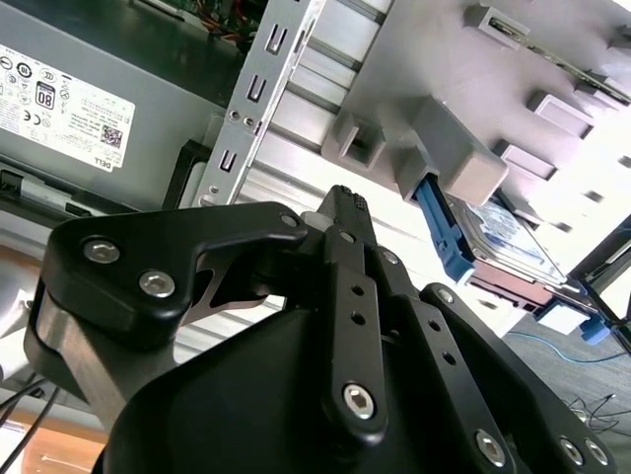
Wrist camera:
Of the spot at (554, 360) and the spot at (416, 234), the one with the larger depth is the spot at (554, 360).
The depth of the spot at (304, 91) is 33.8 cm.
Seen from the camera, of the spot at (443, 299) and the spot at (108, 313) the further one is the spot at (443, 299).
The z-distance from the camera to the spot at (145, 58) is 19.6 cm.
